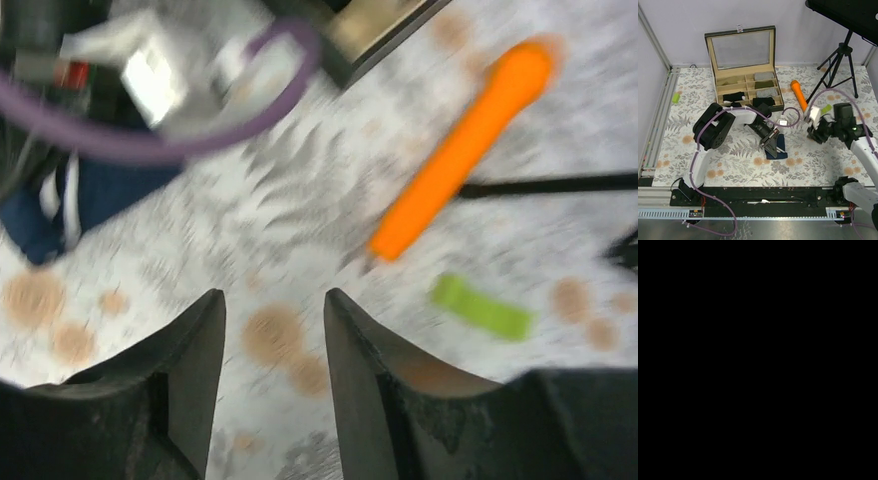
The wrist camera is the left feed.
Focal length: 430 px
* **camera range to the stick at pixel x=468, y=145 (inches):** 13.3
* **the light-green cylinder at pixel x=483, y=307 estimated length (inches):** 3.2
* **the light-green cylinder at pixel x=483, y=307 grasp width (inches):** 1.1
* **range the light-green cylinder at pixel x=483, y=307 to the stick at pixel x=468, y=145 (inches):** 5.2
